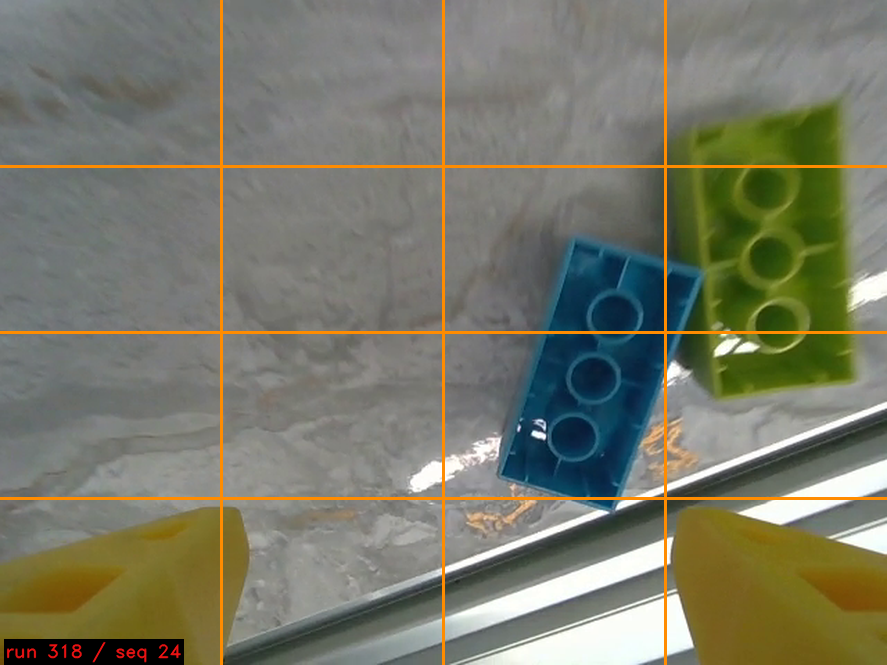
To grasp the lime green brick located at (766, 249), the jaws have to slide right.
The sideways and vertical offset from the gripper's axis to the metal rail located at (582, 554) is 40 mm to the right and 64 mm down.
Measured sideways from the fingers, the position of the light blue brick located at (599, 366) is 36 mm to the right.
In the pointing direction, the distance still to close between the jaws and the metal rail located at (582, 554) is 55 mm.
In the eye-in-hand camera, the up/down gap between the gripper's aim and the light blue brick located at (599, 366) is 5 mm up.
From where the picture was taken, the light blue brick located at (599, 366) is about 137 mm away.
